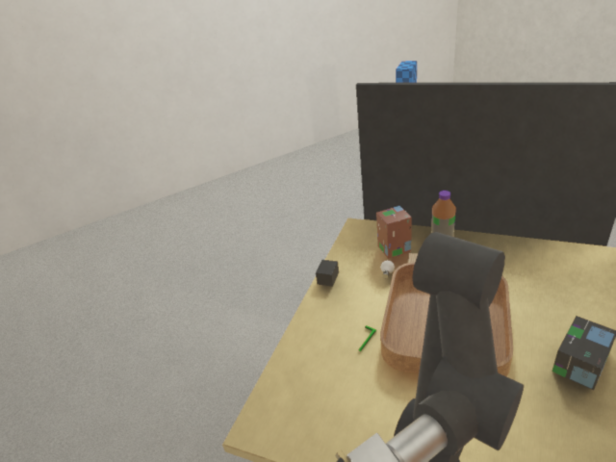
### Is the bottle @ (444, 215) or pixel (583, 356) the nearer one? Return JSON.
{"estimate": "pixel (583, 356)"}

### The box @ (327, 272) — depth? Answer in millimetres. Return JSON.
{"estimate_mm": 1253}

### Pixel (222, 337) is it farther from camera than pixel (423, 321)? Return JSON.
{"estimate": true}

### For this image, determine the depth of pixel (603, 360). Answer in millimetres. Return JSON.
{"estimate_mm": 895}

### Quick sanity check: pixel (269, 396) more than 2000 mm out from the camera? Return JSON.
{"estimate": false}

